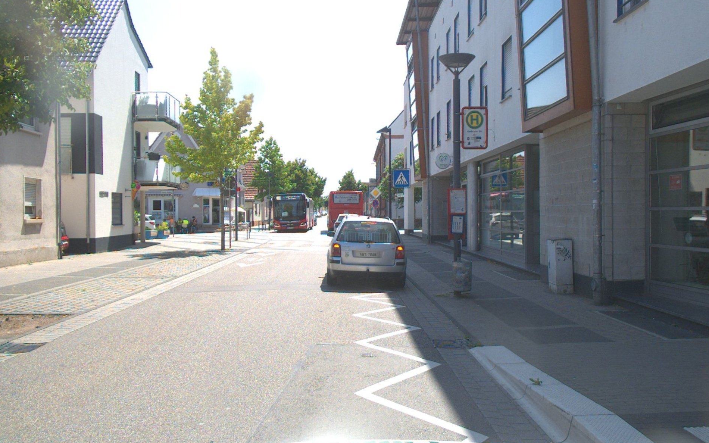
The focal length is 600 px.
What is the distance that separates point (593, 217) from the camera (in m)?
10.4

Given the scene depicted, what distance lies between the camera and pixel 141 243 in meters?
29.3

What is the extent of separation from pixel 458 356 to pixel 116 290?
8596mm

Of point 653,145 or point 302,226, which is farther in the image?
point 302,226

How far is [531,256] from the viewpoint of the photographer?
15.9 m

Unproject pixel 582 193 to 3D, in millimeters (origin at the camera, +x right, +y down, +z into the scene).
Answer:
(4160, -483, 10942)

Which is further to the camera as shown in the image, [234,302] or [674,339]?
[234,302]

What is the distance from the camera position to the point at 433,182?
29.8 m

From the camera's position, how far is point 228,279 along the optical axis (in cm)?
1445

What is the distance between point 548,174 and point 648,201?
10.1 feet

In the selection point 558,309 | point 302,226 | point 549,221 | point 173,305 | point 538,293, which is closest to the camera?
point 558,309

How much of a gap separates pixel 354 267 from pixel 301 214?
1367 inches

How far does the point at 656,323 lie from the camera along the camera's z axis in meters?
8.14

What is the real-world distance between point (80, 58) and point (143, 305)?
13.7ft

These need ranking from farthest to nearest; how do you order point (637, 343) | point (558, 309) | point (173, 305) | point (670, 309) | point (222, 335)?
point (173, 305), point (558, 309), point (670, 309), point (222, 335), point (637, 343)

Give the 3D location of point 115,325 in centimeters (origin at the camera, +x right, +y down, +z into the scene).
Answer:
(-335, 138, 849)

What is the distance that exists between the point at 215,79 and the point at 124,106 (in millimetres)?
5003

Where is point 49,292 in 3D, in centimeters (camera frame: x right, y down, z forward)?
(-631, 139, 1252)

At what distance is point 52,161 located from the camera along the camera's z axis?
67.4 ft

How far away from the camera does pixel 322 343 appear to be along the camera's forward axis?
7140 mm

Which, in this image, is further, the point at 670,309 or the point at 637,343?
the point at 670,309

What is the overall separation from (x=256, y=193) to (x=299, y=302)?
2424 inches

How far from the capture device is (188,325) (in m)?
8.23
